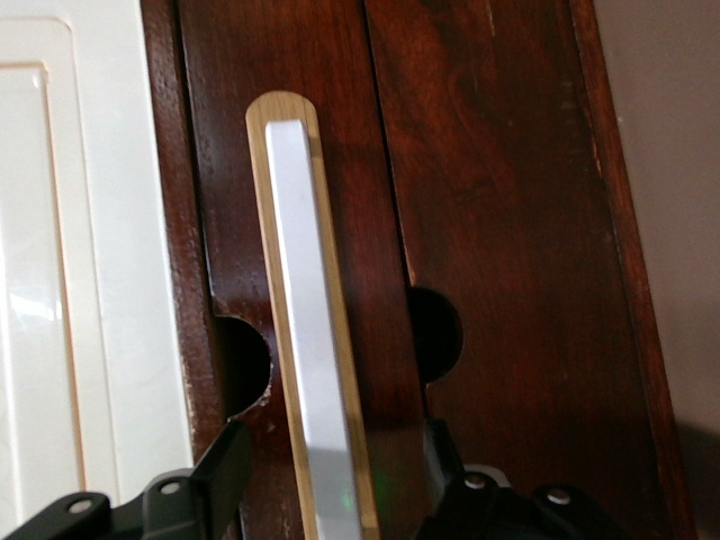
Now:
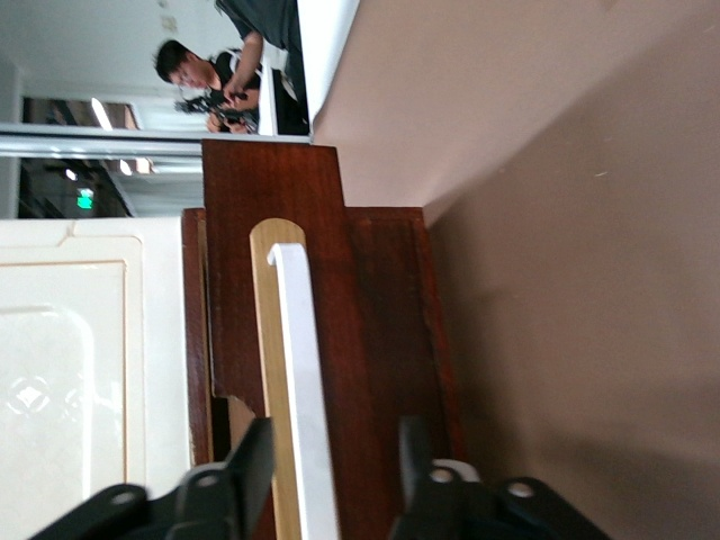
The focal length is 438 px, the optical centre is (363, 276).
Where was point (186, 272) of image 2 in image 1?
[155, 83]
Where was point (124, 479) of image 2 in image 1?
[76, 441]
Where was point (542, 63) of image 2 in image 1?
out of view
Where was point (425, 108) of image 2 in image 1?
out of view
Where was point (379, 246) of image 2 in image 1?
[505, 29]
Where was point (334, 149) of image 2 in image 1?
out of view
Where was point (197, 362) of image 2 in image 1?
[186, 242]
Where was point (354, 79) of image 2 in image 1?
out of view
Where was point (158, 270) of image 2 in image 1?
[105, 81]
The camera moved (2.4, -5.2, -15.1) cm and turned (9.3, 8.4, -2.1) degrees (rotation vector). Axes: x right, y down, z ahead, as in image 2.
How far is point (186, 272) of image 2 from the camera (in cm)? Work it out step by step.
Match in image 1: (155, 83)
Lens distortion: small
Without the rotation = (155, 83) rotated by (-9.3, -8.4, 2.1) degrees = (92, 142)
Disparity in y = 142 − 272 = -130 px
Pixels from centre = 142 − 276 = -134 px
Depth = (focal length × move down − pixels from centre × move ahead) / disparity = (438 × (-5.2) − (-134) × (-15.1)) / (-130) = (-2277.6 − 2023.4) / (-130) = -4301 / (-130) = 33.1 cm
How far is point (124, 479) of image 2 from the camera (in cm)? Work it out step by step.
Match in image 1: (76, 441)
Lens distortion: small
Without the rotation = (76, 441) rotated by (-9.3, -8.4, 2.1) degrees = (-67, 542)
Disparity in x = -67 − 124 = -191 px
Pixels from centre = -67 − 363 = -430 px
Depth = (focal length × move right − pixels from centre × move ahead) / disparity = (438 × 2.4 − (-430) × (-15.1)) / (-191) = (1051.2 − 6493) / (-191) = -5441.8 / (-191) = 28.5 cm
